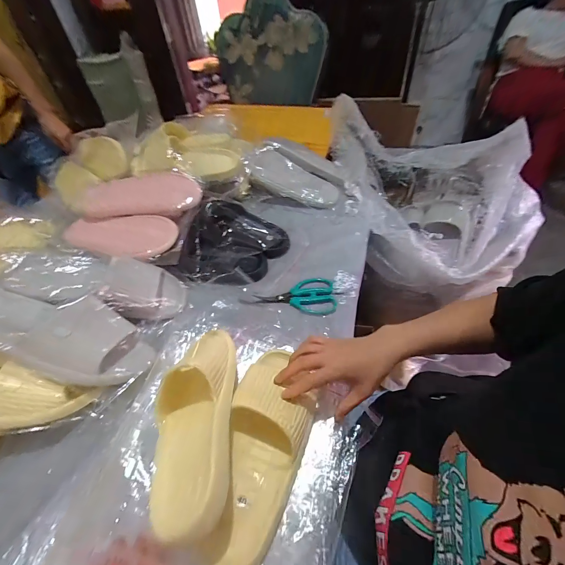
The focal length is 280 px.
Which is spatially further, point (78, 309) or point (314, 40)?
point (314, 40)

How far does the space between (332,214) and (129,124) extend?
55.1 cm

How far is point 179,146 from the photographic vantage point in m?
0.673

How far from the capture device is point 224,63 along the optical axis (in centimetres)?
121.4

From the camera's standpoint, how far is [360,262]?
603 millimetres

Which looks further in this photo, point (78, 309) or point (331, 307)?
point (331, 307)

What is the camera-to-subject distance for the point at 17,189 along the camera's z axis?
3.744ft

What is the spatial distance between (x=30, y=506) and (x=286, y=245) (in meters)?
0.550

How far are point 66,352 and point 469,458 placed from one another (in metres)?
0.480

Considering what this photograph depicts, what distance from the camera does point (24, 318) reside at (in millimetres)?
409

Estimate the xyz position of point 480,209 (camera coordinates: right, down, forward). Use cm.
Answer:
(52.3, -19.2, 74.0)

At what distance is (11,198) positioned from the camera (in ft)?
3.779

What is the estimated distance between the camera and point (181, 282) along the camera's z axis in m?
0.562

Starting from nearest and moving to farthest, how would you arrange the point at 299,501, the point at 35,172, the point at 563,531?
the point at 563,531
the point at 299,501
the point at 35,172

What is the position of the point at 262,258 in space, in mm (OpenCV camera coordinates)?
(-43, -51, 599)

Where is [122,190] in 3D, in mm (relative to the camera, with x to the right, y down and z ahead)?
(-353, -202, 617)

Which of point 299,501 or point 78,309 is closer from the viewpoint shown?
point 299,501

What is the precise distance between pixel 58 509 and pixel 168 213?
49.1 centimetres

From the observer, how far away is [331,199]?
0.727m

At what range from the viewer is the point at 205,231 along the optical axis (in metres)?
0.592

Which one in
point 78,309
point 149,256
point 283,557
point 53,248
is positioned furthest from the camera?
point 53,248

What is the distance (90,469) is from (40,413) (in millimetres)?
96

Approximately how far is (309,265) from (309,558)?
45.1cm
